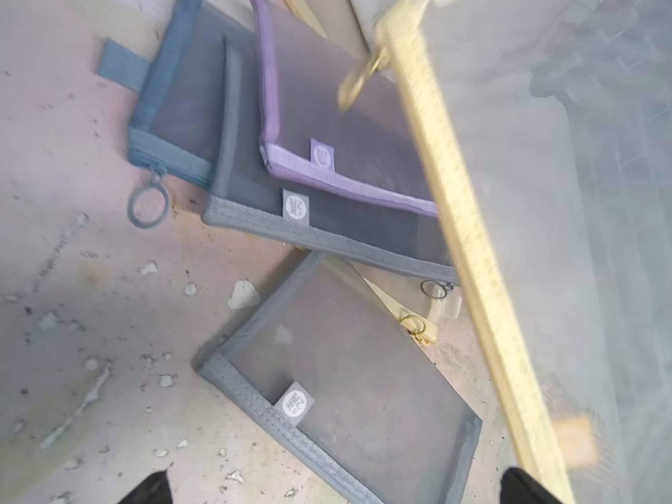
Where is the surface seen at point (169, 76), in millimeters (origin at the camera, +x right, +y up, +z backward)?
(-101, 98, -212)

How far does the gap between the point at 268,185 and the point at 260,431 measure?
141 mm

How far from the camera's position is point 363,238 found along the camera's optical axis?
251 mm

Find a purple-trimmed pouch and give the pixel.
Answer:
(333, 119)

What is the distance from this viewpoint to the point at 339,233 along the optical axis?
0.781 ft

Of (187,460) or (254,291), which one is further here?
(254,291)

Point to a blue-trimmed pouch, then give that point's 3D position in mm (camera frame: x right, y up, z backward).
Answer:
(174, 94), at (-97, 87, -210)

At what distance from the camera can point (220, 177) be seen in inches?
7.66

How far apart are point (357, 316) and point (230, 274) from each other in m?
0.099

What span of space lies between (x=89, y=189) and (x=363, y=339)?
0.191m

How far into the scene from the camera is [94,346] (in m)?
0.160

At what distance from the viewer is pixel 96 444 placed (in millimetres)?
150

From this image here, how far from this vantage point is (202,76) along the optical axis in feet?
0.741

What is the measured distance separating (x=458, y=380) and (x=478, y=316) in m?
0.201

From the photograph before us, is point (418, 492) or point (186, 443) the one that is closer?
point (186, 443)

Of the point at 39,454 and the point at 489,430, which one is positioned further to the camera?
the point at 489,430

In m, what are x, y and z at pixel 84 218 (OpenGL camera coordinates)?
(-0.128, 0.015, -0.173)

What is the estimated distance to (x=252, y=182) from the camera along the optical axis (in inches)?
8.14

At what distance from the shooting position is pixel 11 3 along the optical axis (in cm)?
18.1
